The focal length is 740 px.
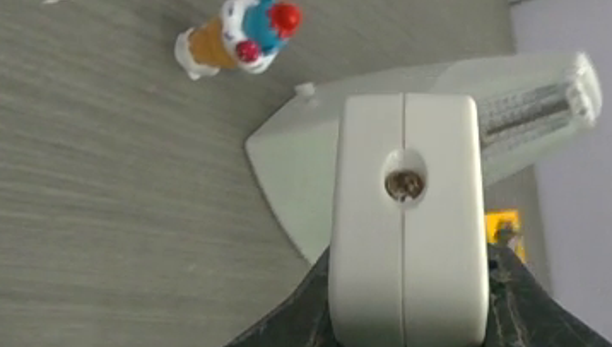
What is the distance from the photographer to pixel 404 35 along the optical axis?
681mm

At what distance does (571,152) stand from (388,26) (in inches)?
15.42

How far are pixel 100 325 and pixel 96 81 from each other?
0.117 meters

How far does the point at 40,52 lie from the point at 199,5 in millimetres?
120

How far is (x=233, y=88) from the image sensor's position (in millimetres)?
464

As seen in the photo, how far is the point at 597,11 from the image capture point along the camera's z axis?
94.9 centimetres

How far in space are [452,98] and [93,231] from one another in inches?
11.07

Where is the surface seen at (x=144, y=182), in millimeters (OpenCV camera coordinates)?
(-78, 4, 389)

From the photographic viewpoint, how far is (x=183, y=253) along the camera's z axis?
1.313 ft

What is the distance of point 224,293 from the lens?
416 mm

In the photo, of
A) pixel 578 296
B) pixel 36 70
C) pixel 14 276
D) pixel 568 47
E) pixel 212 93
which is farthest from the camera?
pixel 568 47

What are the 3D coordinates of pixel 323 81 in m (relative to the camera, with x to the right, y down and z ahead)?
(0.015, -0.068, 0.548)

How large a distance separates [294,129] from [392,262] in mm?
353

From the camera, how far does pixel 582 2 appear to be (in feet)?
3.169

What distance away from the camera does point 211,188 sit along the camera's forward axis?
0.427 meters

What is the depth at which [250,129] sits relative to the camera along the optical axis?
46.6cm

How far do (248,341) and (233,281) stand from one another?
0.330m

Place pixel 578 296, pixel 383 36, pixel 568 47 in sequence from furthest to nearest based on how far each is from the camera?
pixel 568 47 > pixel 578 296 > pixel 383 36

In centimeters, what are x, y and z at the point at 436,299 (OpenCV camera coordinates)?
(1.7, 1.6, 9.3)

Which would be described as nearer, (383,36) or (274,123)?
(274,123)

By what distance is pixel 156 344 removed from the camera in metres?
0.372

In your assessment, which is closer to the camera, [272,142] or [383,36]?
[272,142]
